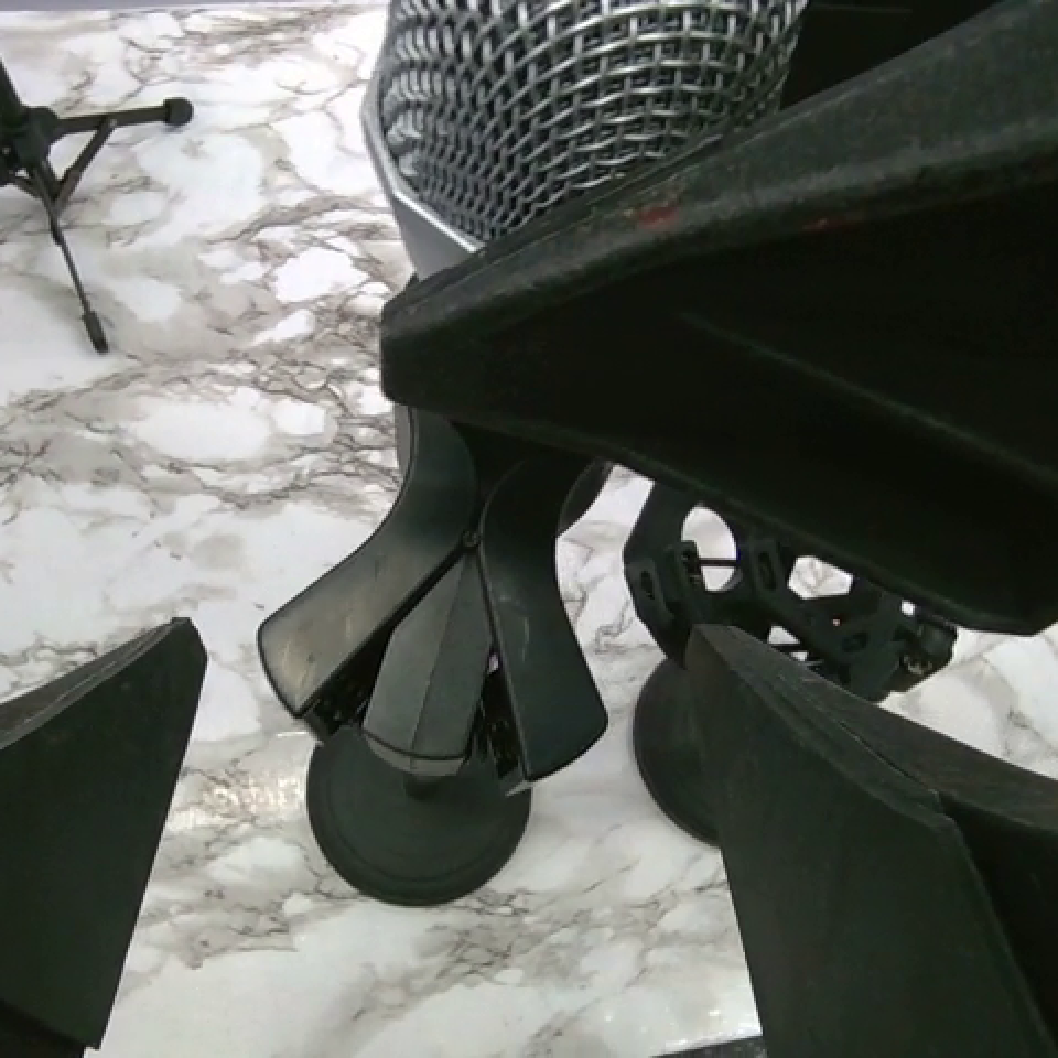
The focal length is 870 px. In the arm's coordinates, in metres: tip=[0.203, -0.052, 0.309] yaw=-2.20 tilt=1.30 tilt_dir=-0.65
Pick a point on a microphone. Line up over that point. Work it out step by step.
Microphone: at (508, 109)
Going straight down, the gripper lands at: (449, 648)
Error right in the image: about 0.001 m
Error up in the image: about 0.026 m
Image right, in the arm's axes = (cos(yaw), sin(yaw)) = (cos(-2.20), sin(-2.20)) = (-0.589, -0.808)
Image up, in the arm's axes = (-sin(yaw), cos(yaw)) = (0.808, -0.589)
Move = error right * image right + error up * image up = 0.001 * (-0.589, -0.808) + 0.026 * (0.808, -0.589) = (0.020, -0.016) m
New position = tip + move = (0.203, -0.052) + (0.020, -0.016) = (0.223, -0.068) m
Length of the move = sqrt(0.020^2 + (-0.016)^2) = 0.026 m
Lined up before the move (within 0.02 m)? 0.026 >= 0.02, so no
